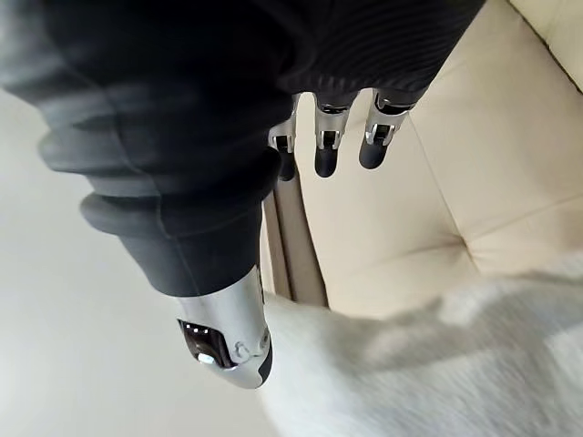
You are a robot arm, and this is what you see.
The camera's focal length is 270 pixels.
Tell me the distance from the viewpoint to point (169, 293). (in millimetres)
About 66 millimetres.
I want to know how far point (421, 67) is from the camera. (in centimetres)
Close to 7.2 centimetres.
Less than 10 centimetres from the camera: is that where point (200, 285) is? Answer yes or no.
Yes
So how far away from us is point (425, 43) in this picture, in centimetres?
6.4 centimetres from the camera.
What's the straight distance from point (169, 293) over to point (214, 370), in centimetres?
I'd say 2.7 centimetres.
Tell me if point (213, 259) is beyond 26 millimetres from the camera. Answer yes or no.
Yes
